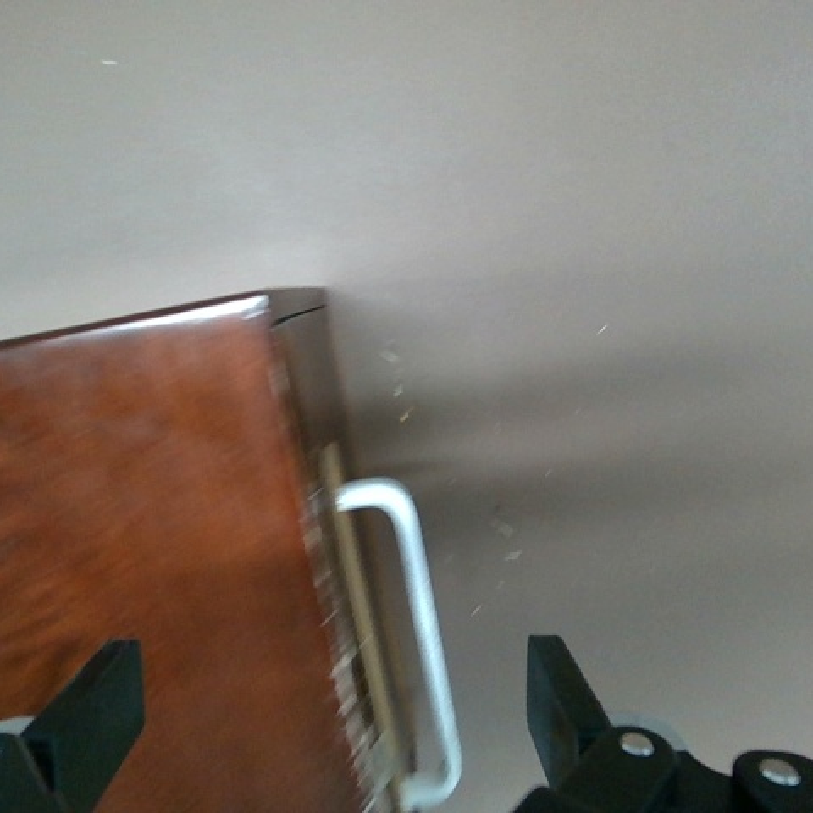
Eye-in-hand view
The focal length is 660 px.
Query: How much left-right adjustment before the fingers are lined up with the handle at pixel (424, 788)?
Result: right by 0.033 m
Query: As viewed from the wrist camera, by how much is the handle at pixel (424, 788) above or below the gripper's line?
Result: down by 0.133 m
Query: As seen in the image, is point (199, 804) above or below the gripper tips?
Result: below
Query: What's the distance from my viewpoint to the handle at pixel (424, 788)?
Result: ~0.317 m
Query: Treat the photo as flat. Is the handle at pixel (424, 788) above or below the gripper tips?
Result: below
